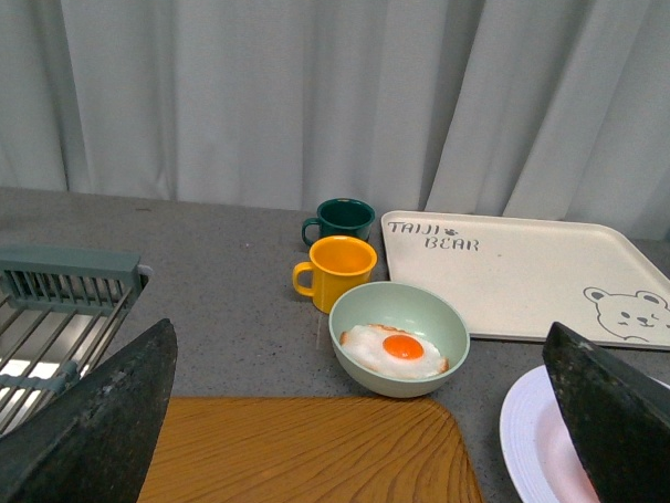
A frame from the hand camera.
For the fingers to point straight at the plate located at 545,470, how much horizontal and vertical travel is needed, in centimetres?
Answer:
right 17.1 cm, down 25.2 cm
How far must you still advance to be level with the plate located at 545,470, in centimetres?
Answer:
13.4 cm
